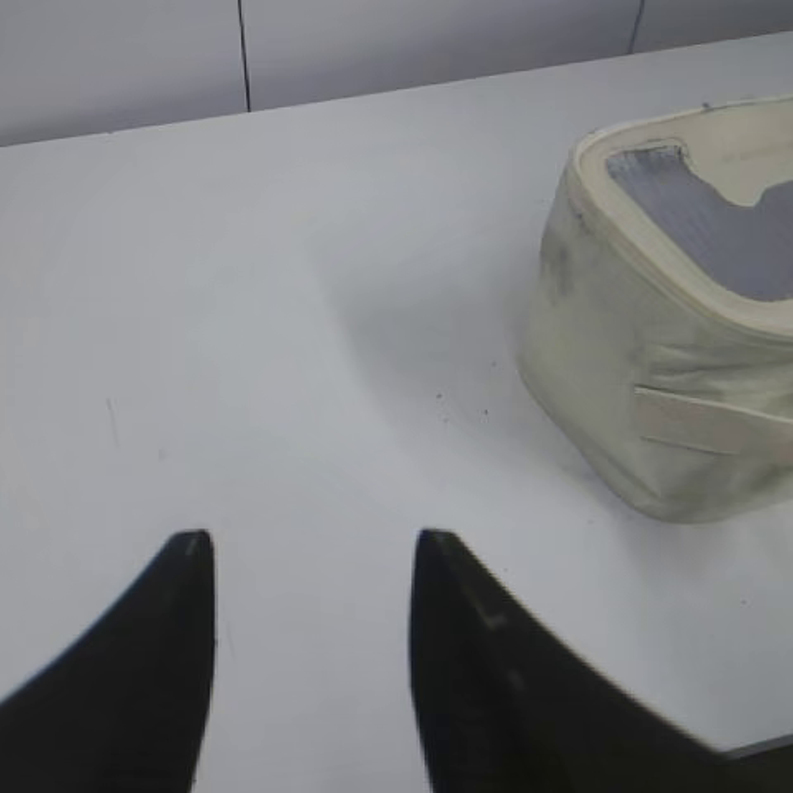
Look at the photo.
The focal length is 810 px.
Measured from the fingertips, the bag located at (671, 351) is 10.9 in away.
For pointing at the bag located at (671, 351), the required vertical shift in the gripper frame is down.
